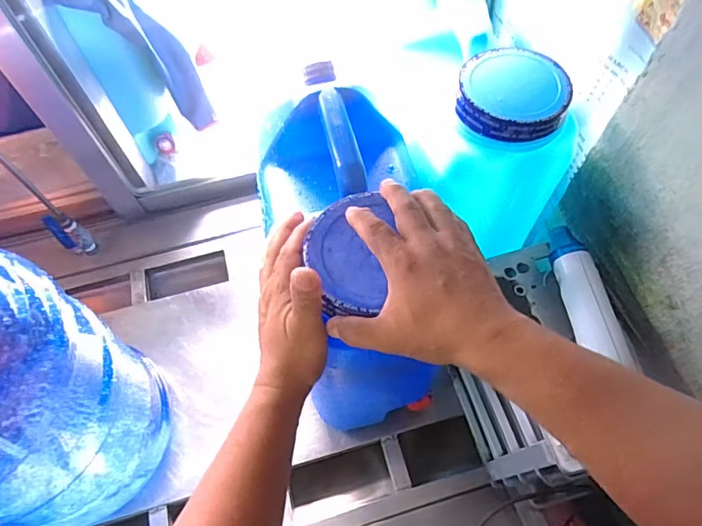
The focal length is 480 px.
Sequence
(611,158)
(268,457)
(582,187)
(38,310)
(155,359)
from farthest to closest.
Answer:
1. (155,359)
2. (582,187)
3. (611,158)
4. (38,310)
5. (268,457)

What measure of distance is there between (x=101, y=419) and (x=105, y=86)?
561 mm

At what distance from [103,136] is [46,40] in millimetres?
174

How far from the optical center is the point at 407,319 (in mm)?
337

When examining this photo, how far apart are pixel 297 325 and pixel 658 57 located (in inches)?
15.62

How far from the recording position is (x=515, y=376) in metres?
0.309

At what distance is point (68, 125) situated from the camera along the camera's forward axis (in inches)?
29.15

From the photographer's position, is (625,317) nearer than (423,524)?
Yes

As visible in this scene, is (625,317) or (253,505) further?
(625,317)

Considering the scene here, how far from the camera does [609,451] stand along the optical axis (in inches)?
11.32

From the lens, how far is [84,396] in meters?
0.598

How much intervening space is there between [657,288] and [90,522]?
0.765 m

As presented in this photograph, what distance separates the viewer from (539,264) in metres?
0.587

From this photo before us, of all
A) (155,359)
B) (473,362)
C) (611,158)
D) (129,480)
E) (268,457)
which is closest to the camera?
(473,362)

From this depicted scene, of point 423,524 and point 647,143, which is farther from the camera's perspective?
point 423,524

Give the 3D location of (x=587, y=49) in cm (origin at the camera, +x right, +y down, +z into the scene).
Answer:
(28.0, -25.3, 56.9)

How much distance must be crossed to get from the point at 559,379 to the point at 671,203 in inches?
10.48

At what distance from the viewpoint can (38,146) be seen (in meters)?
0.820

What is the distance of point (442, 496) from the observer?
70.5cm

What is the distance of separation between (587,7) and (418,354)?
482mm

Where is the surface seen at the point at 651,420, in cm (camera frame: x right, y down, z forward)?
(17.3, 9.0, 27.6)

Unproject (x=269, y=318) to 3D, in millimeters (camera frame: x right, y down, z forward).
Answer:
(-66, 45, 389)

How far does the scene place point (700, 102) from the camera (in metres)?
0.395
